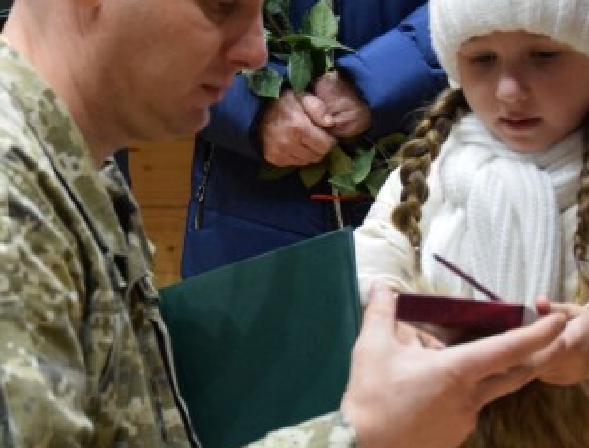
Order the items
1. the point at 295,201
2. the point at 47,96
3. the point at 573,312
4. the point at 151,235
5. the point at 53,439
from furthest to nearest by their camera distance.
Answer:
the point at 151,235 → the point at 295,201 → the point at 573,312 → the point at 47,96 → the point at 53,439

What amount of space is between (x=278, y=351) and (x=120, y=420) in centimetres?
23

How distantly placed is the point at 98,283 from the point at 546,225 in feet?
2.30

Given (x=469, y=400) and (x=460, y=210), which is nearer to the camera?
(x=469, y=400)

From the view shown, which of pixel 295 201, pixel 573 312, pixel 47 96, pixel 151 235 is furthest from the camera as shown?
pixel 151 235

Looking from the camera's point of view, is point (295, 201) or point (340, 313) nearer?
point (340, 313)

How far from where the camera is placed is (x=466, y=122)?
2.04 meters

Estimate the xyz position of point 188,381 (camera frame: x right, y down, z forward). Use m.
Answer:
(-0.11, 0.16, 1.60)

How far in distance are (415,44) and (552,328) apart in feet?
3.60

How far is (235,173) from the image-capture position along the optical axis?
2573 millimetres

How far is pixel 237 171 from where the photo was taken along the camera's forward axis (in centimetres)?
257

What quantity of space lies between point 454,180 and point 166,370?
61 centimetres

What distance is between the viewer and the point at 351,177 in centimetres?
246

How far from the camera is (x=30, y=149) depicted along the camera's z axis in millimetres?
1339

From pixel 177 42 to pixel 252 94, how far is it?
3.20 ft

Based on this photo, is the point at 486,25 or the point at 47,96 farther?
the point at 486,25

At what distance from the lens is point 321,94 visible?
2.48 meters

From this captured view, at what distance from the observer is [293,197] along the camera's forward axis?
253 cm

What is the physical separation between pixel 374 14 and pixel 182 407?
4.00ft

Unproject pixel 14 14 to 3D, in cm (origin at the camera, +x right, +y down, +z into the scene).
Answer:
(-28, -21, 154)

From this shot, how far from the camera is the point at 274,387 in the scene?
157 cm

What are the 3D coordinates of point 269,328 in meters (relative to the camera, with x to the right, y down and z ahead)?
(-0.03, 0.11, 1.57)

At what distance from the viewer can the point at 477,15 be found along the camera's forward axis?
1.93m
